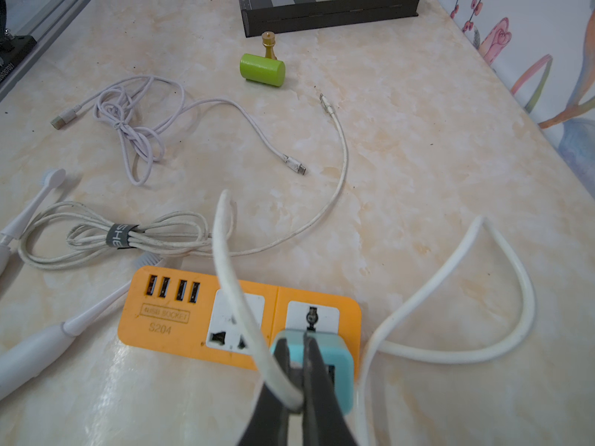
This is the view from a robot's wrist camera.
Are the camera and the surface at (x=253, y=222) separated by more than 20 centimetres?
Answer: Yep.
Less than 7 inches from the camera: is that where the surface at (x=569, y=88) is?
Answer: Nope.
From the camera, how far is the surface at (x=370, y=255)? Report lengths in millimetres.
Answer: 223
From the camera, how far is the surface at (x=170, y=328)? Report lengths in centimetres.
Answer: 16.1
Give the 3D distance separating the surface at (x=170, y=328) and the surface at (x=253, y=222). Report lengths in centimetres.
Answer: 10.9
